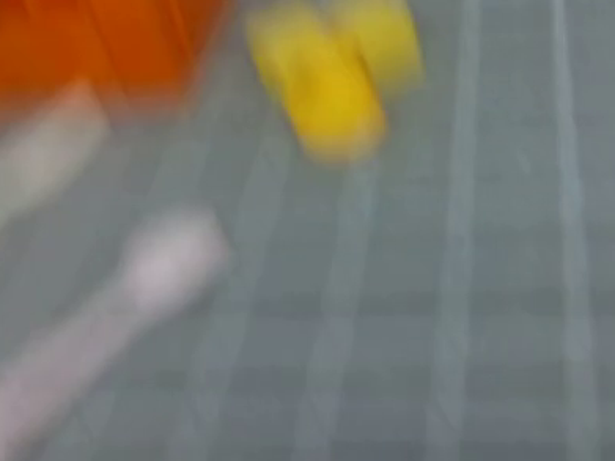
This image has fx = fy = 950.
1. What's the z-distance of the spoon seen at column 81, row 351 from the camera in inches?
I'd estimate 16.3 inches.
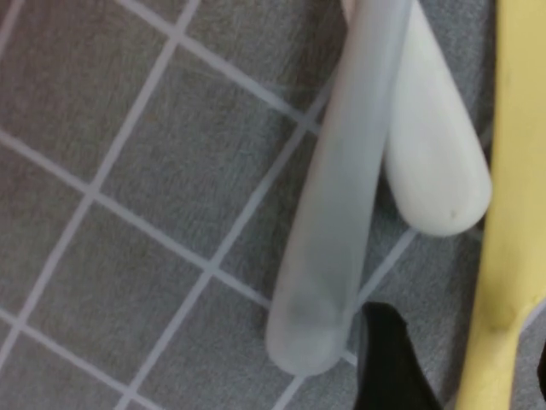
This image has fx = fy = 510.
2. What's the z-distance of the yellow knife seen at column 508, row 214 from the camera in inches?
I'd estimate 5.8 inches.
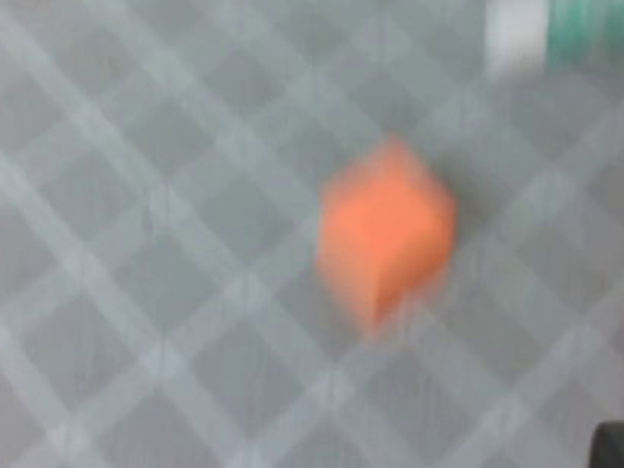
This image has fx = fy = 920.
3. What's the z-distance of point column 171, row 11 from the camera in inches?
I'd estimate 17.0 inches.
